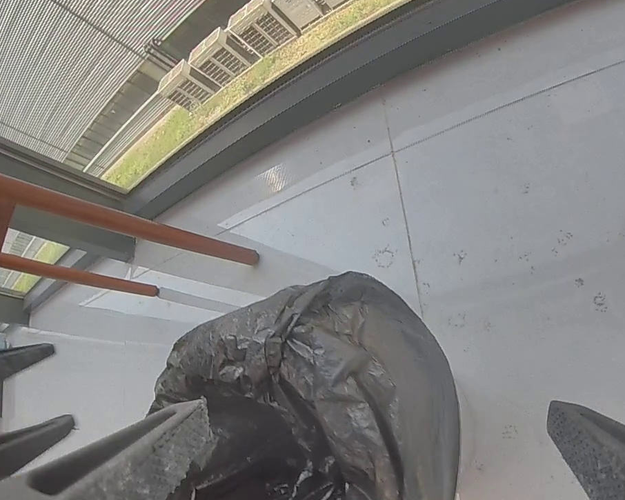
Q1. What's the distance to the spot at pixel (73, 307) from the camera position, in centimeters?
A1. I'd say 123.2 centimeters.

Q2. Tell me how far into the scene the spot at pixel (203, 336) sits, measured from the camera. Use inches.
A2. 10.5 inches, roughly.

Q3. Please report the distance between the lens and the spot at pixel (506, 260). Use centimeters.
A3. 36.1 centimeters or so.

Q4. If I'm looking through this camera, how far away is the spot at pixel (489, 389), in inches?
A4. 13.3 inches, roughly.

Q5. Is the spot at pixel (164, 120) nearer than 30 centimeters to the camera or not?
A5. no

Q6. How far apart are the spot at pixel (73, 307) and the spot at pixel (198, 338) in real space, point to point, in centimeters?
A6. Somewhere around 126.3 centimeters.

